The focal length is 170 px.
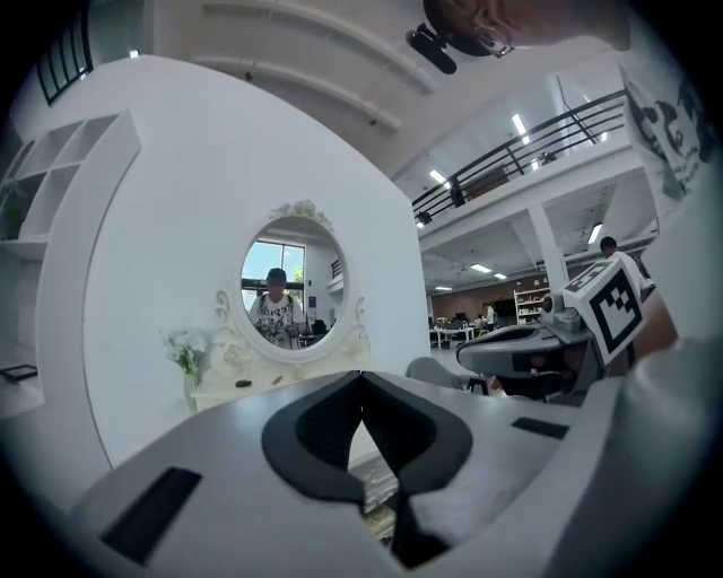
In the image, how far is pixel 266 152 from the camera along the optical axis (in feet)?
2.20

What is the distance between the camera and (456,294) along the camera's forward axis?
5995 millimetres

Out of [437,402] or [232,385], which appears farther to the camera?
[232,385]

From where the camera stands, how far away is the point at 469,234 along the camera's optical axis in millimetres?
2543

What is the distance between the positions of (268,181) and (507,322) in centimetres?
729.7

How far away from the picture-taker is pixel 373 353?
81.9 cm

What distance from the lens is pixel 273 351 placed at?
22.51 inches

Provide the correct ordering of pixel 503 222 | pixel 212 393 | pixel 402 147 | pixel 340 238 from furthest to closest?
pixel 402 147 → pixel 503 222 → pixel 340 238 → pixel 212 393

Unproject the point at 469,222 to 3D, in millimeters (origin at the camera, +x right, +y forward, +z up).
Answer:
(1792, 2421, 1081)

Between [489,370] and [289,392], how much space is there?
17.5cm

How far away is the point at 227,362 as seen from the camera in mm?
476

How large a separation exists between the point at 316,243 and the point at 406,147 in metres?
4.47

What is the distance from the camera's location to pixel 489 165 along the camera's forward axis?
84.89 inches

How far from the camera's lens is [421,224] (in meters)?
3.65

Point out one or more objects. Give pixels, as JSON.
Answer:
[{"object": "oval mirror", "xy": [294, 288]}]

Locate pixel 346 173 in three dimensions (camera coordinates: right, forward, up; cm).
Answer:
(-8.5, 95.5, 72.9)

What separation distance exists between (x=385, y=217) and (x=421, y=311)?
2.259ft

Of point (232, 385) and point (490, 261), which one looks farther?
point (490, 261)
